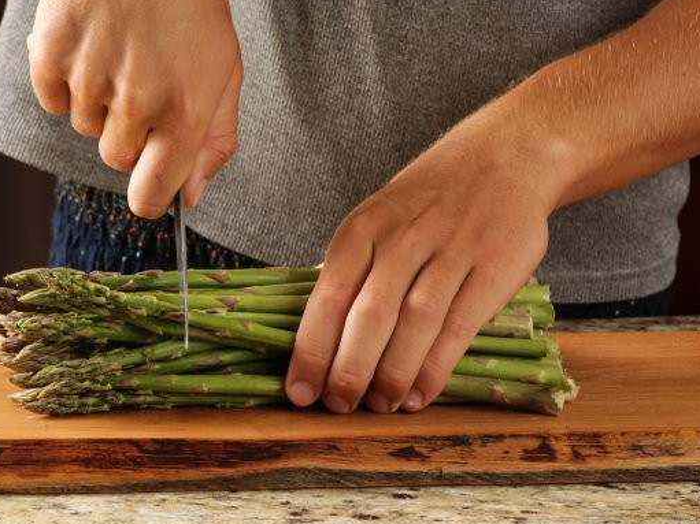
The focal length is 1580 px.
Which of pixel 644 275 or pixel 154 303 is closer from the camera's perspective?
pixel 154 303

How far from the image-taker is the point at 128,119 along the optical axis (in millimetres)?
1115

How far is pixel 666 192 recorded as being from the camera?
1695mm

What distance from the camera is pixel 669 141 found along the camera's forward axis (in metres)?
1.45

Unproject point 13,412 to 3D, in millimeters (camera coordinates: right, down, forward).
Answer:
(-253, 113, 1179)

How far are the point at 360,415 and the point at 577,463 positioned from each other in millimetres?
171

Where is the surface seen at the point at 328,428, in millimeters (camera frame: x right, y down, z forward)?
(-16, 125, 1181)

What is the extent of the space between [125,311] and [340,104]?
0.41 meters

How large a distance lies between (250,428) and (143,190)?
0.19 metres

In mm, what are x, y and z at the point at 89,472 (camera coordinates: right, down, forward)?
(-185, 150, 1117)

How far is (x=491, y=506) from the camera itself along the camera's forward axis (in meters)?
1.10

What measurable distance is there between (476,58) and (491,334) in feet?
1.21

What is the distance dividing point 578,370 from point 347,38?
0.43m

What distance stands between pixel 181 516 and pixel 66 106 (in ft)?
1.04

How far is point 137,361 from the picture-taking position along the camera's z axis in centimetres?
123

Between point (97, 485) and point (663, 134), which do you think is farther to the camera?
point (663, 134)

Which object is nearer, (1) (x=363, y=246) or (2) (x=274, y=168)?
(1) (x=363, y=246)

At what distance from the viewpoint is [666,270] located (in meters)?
1.71

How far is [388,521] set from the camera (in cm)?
106

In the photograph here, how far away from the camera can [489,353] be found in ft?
4.20

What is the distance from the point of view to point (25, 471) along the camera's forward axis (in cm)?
111
